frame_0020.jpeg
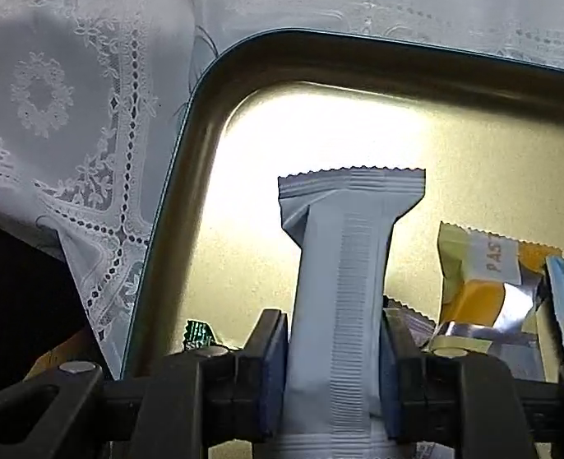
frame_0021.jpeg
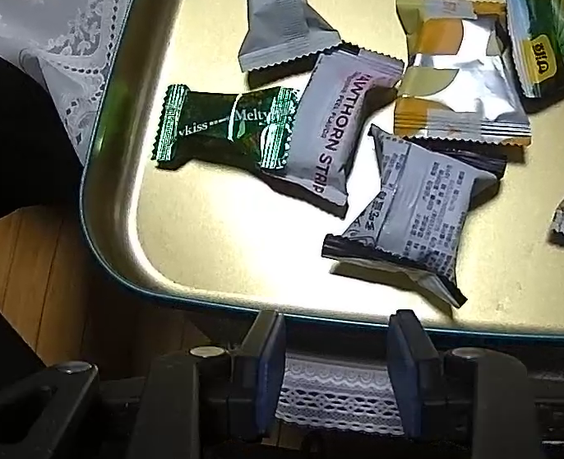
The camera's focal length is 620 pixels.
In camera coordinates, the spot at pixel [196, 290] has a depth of 0.228 m.
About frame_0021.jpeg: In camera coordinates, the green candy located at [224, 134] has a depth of 0.224 m.
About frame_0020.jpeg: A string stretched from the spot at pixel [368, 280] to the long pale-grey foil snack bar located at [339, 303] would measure 0.009 m.
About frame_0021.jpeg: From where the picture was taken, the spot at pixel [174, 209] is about 0.237 m away.
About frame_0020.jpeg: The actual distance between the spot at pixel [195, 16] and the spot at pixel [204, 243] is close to 0.112 m.
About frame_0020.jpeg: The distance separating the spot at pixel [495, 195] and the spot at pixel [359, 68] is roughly 0.077 m.
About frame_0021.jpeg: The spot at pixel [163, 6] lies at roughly 0.253 m from the camera.
